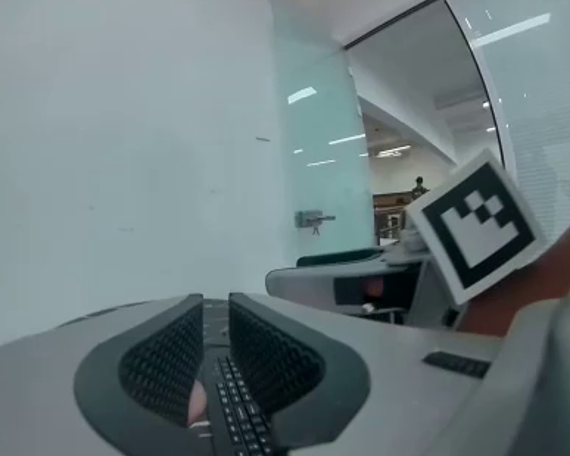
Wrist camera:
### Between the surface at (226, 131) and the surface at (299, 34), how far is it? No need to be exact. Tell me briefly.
3 feet or so.

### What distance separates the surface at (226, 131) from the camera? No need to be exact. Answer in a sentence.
That's 3 feet.

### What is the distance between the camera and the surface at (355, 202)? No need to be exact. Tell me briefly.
Approximately 5 feet.

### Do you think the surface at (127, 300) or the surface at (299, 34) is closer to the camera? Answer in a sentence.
It looks like the surface at (127, 300) is nearer.

